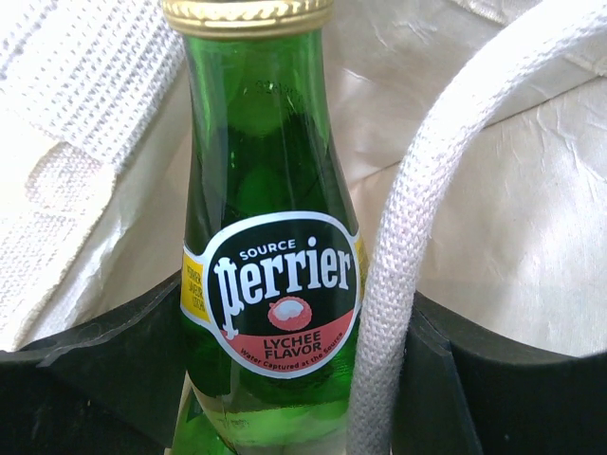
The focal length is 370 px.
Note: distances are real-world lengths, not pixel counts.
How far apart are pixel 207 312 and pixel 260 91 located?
0.162 feet

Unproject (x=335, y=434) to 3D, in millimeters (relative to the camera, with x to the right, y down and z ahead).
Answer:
(8, 57, 104)

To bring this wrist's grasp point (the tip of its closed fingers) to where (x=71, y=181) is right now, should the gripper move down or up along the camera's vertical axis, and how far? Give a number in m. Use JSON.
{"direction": "up", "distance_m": 0.030}

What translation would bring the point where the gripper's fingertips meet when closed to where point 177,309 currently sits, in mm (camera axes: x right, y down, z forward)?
(-28, 2, -49)

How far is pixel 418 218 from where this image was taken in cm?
7.6

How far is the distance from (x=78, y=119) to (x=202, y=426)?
9.2 centimetres

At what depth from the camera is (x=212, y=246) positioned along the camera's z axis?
0.080m

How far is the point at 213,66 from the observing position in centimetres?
6.8

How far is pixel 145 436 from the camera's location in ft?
0.256

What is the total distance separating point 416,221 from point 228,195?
3.9cm

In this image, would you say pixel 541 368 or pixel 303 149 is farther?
pixel 303 149

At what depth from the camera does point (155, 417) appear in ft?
0.265

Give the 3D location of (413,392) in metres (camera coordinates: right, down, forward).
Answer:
(0.020, 0.030, 0.070)

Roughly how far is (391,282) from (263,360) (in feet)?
0.115

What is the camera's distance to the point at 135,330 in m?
0.081

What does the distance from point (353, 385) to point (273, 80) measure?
2.81 inches

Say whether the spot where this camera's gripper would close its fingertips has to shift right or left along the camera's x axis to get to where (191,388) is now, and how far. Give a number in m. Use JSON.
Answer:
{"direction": "left", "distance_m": 0.026}

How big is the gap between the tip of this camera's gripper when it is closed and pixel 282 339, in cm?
6.5

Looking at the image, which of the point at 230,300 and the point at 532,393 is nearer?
the point at 532,393

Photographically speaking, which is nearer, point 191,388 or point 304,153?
point 304,153

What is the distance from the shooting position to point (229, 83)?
6.9cm

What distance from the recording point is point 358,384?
0.088 m

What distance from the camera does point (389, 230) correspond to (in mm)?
78

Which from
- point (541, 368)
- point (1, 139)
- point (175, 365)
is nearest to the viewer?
point (541, 368)

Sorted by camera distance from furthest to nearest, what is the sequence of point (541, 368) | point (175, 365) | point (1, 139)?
point (175, 365)
point (1, 139)
point (541, 368)

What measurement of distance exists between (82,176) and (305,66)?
54mm

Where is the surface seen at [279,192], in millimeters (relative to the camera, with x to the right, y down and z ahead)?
(-6, -8, 77)
